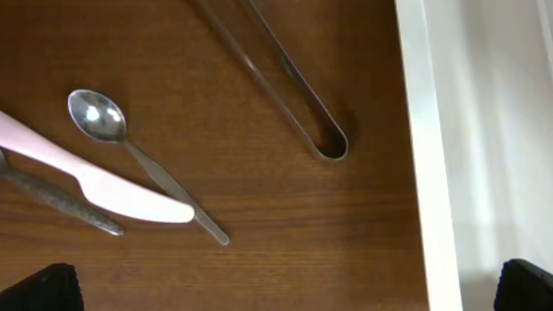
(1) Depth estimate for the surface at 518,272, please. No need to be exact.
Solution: ~3 in
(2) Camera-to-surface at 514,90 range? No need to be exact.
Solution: ~11 in
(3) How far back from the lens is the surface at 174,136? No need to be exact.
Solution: ~12 in
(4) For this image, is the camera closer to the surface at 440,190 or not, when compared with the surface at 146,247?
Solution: yes
